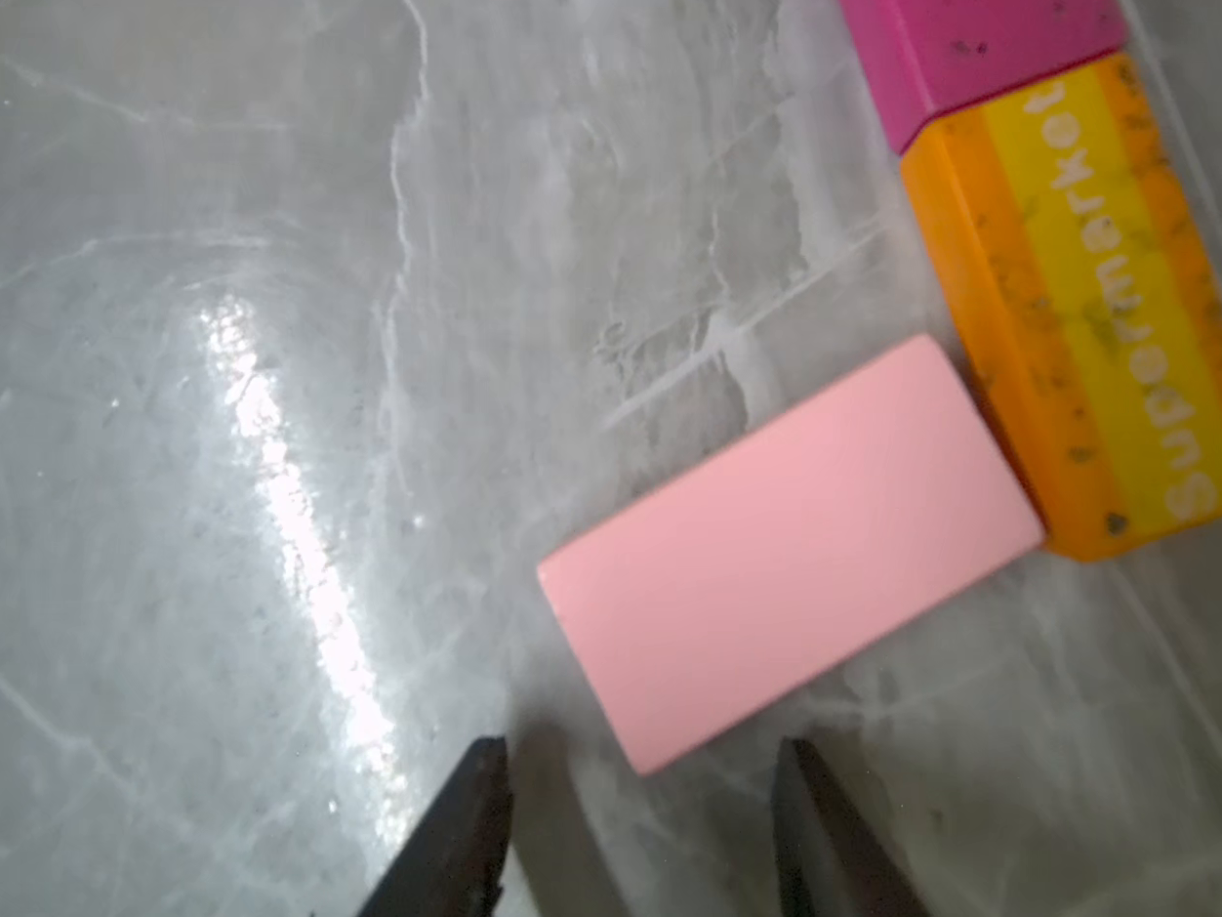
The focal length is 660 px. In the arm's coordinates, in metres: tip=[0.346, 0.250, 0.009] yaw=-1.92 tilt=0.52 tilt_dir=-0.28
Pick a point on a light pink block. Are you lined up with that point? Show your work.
Light pink block: at (788, 550)
Spot straight below the gripper: (643, 766)
Offset right in the image: about 0.019 m
Offset up in the image: about 0.032 m
Image right, in the arm's axes = (cos(yaw), sin(yaw)) = (cos(-1.92), sin(-1.92)) = (-0.342, -0.940)
Image up, in the arm's axes = (-sin(yaw), cos(yaw)) = (0.940, -0.342)
Move = offset right * image right + offset up * image up = 0.019 * (-0.342, -0.940) + 0.032 * (0.940, -0.342) = (0.024, -0.029) m
New position = tip + move = (0.346, 0.250) + (0.024, -0.029) = (0.370, 0.221) m
Distance to move = sqrt(0.024^2 + (-0.029)^2) = 0.038 m
Lined up (within 0.02 m)? 0.038 >= 0.02, so no
